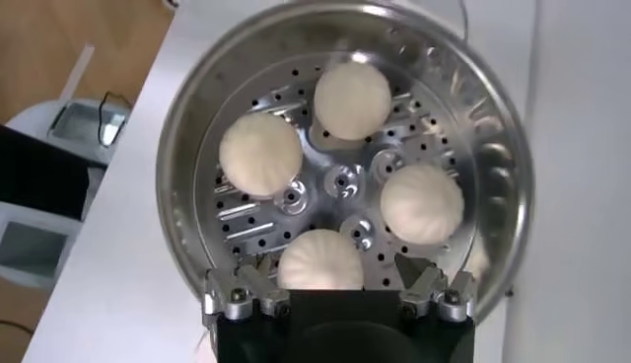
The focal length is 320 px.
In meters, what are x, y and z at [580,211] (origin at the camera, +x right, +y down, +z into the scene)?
(0.309, 0.034, 0.378)

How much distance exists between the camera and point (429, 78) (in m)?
0.331

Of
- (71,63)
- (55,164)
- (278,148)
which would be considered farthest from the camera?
(71,63)

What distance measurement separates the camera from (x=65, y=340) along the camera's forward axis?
1.320 feet

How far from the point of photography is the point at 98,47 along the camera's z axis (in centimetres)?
129.8

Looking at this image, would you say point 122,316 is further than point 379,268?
Yes

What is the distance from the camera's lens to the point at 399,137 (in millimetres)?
335

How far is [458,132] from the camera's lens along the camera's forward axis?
332mm

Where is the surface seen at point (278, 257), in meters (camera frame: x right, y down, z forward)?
(-0.038, 0.071, 0.304)

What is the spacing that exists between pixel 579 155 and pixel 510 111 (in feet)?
0.717

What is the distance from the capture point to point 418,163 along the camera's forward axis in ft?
1.083

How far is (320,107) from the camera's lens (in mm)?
312

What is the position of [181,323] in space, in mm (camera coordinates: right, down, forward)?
(-178, 182, 417)

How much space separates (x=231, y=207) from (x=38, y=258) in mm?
916

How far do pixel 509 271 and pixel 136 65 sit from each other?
1479 millimetres

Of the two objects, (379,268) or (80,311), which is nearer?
(379,268)

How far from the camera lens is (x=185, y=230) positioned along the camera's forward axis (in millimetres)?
258

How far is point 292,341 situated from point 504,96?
249 mm

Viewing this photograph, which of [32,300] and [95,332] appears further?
[32,300]

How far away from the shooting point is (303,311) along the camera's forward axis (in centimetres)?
15.1

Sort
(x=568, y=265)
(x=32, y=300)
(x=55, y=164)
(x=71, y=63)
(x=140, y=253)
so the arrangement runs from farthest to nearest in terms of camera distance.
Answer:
(x=71, y=63)
(x=32, y=300)
(x=55, y=164)
(x=140, y=253)
(x=568, y=265)

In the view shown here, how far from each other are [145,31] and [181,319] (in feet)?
4.384

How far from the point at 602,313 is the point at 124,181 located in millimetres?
588
